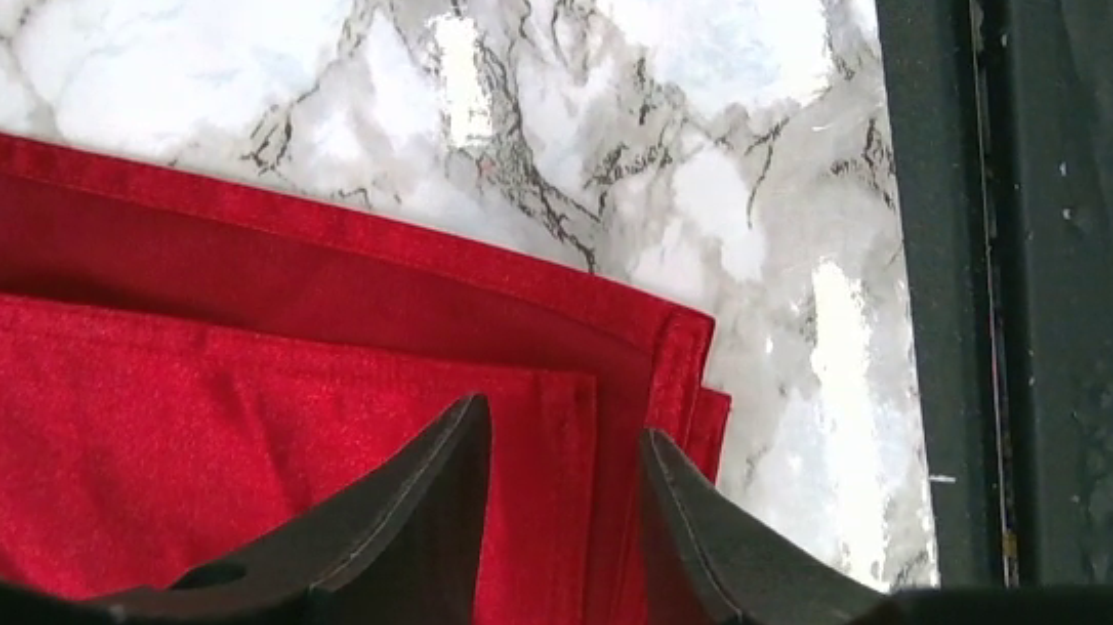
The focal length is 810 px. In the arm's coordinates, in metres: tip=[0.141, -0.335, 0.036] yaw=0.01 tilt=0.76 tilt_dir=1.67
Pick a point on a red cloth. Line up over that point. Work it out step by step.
Red cloth: pixel (37, 220)
Where the gripper would land: (563, 429)
Error right in the picture ≈ -0.111 m
Error up in the picture ≈ 0.043 m
Picture right, in the arm's axes = (cos(yaw), sin(yaw)) = (cos(0.01), sin(0.01)) = (1.000, 0.010)
Picture up, in the arm's axes = (-sin(yaw), cos(yaw)) = (-0.010, 1.000)
Move = error right × picture right + error up × picture up = -0.111 × (1.000, 0.010) + 0.043 × (-0.010, 1.000) = (-0.111, 0.042) m
Goal = tip + move = (0.141, -0.335) + (-0.111, 0.042) = (0.030, -0.293) m
Distance to move = √((-0.111)² + 0.042²) = 0.119 m
Lined up before the move (within 0.02 m)? 0.119 ≥ 0.02, so no
